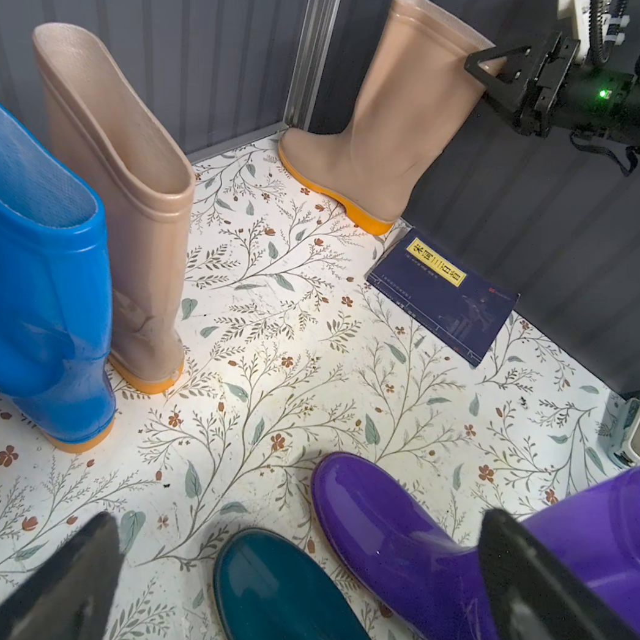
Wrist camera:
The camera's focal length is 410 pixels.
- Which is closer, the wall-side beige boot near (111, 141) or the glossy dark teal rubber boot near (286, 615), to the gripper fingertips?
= wall-side beige boot
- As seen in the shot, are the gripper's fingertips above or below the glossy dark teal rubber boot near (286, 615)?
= above
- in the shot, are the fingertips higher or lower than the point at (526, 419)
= lower
